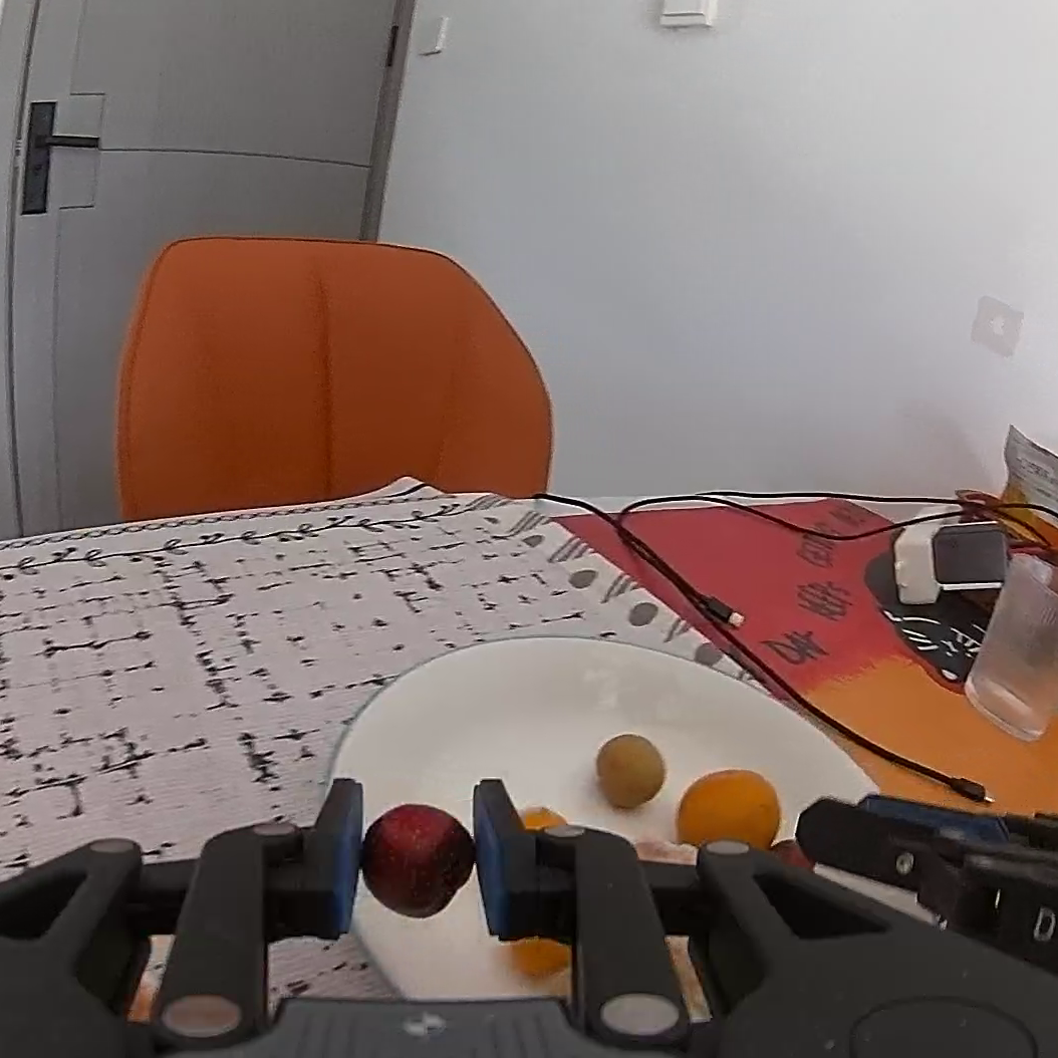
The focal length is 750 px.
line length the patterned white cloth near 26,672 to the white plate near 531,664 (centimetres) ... 21.1
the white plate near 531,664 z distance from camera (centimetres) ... 29.3
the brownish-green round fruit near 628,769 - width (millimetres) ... 26
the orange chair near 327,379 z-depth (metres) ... 0.731
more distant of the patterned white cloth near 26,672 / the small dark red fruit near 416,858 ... patterned white cloth
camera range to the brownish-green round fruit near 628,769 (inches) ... 10.3
